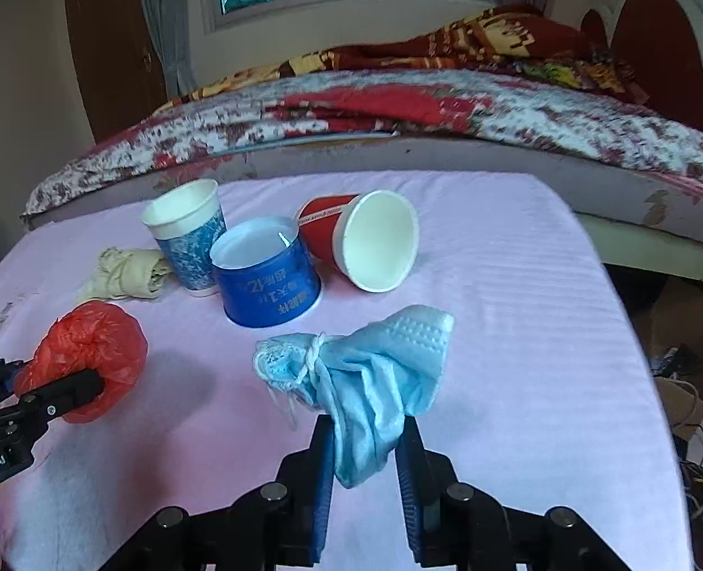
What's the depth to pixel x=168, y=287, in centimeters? 29.9cm
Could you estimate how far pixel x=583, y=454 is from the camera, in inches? 5.3in
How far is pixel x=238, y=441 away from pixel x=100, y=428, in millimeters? 121mm
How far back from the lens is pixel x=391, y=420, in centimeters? 9.7cm
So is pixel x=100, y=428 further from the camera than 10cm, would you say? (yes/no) yes
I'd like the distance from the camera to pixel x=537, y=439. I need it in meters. 0.149m
